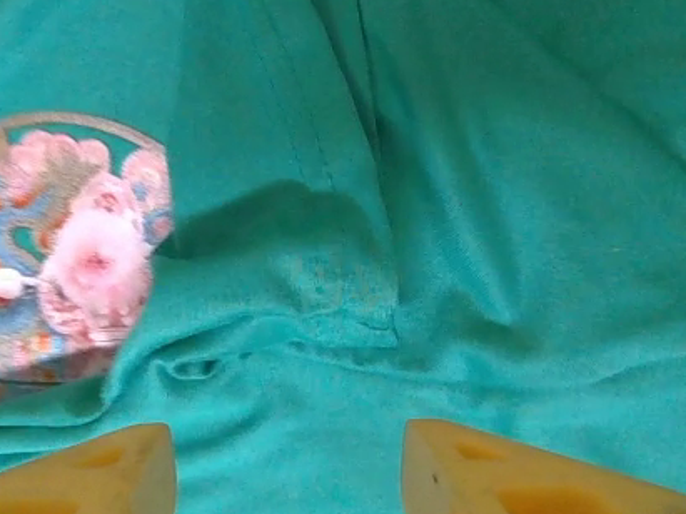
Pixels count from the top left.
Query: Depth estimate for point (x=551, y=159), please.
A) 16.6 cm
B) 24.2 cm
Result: A)
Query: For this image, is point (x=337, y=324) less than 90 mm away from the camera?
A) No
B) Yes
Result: A)
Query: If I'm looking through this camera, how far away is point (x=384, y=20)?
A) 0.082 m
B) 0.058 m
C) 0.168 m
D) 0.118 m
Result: C)
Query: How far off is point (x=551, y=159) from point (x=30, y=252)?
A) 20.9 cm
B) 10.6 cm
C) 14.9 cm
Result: C)
